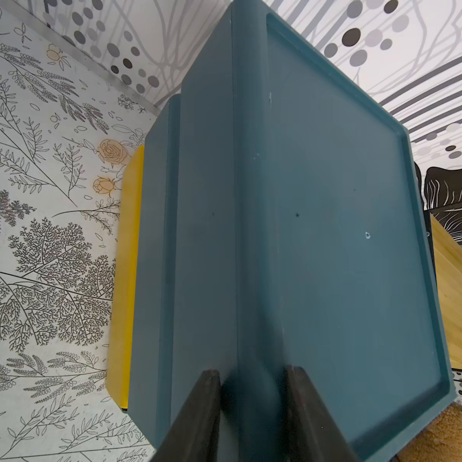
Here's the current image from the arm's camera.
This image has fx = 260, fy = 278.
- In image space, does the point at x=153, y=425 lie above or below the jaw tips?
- below
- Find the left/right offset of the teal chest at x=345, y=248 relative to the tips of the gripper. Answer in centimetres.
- right 5.6 centimetres
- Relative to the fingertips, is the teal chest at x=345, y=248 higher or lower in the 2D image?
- higher
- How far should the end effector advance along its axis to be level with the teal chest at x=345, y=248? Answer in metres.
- 0.065 metres
